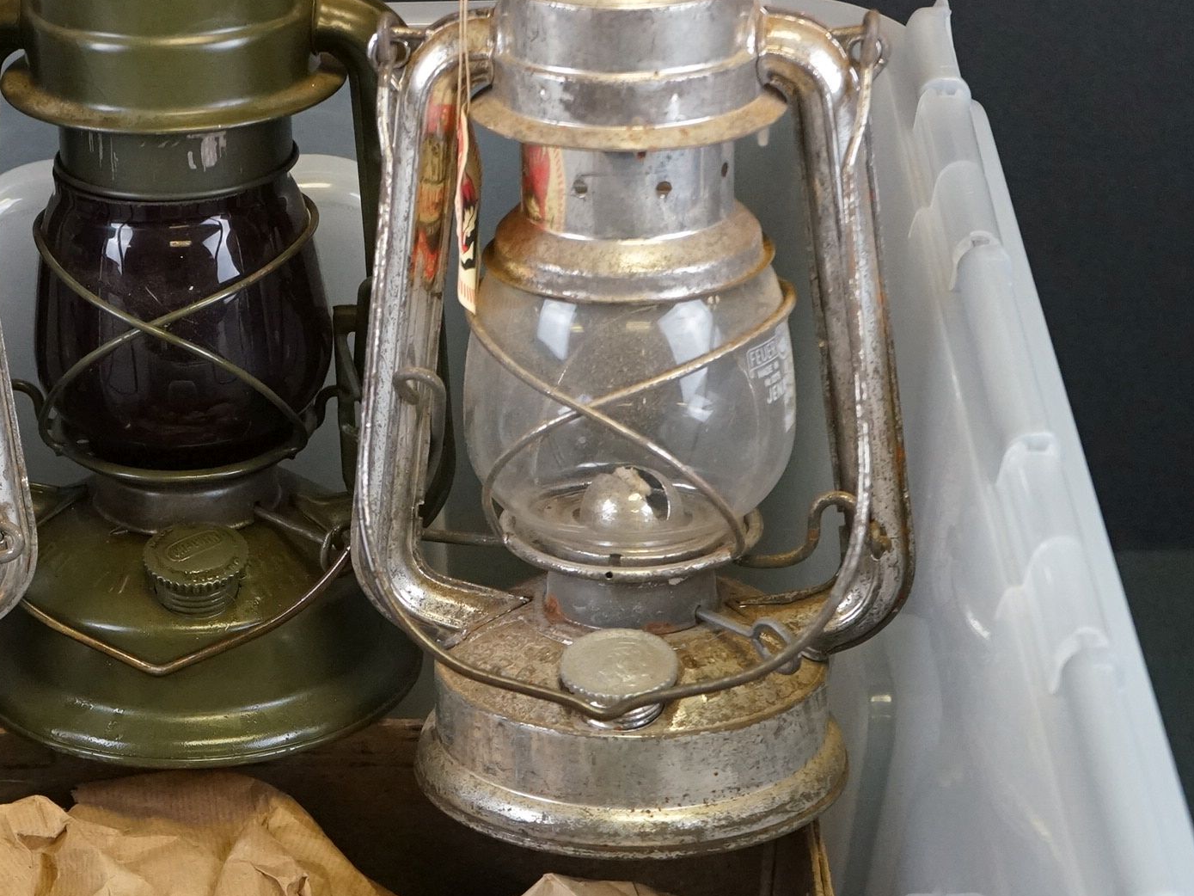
Could you tell me whether the clear glass globe @ (657, 420) would fit into a gap 0.04 m wide? Return a boolean.
false
